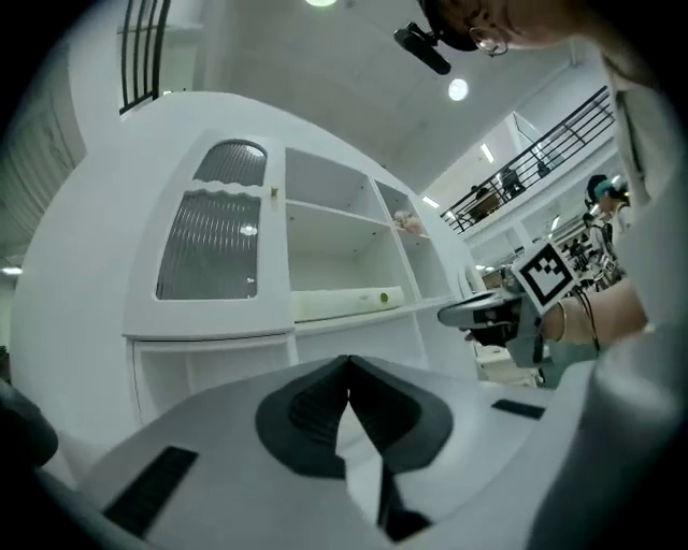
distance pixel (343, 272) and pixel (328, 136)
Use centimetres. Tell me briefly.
Taking depth into account, pixel (343, 272) and pixel (328, 136) are 151cm apart.
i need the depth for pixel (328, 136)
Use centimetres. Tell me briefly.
The camera is separated from pixel (328, 136) by 132cm.
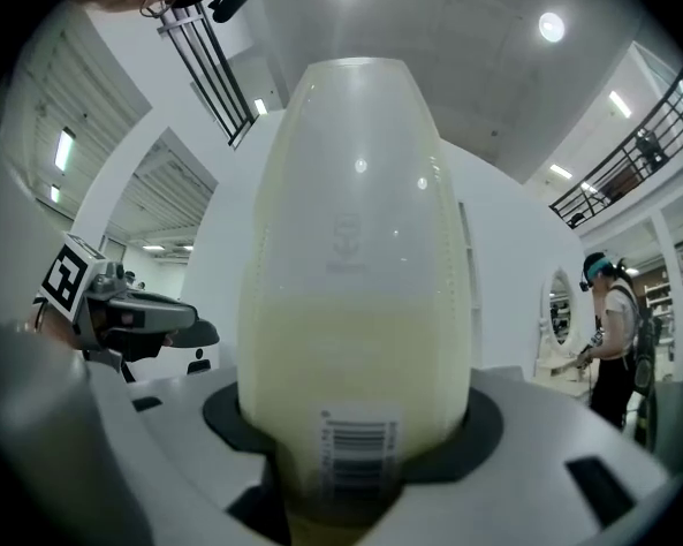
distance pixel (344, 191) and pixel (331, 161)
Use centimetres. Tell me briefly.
Taking depth into account, pixel (344, 191) and pixel (331, 161) are 2cm apart.
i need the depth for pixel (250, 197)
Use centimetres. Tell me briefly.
The camera is separated from pixel (250, 197) by 138cm.
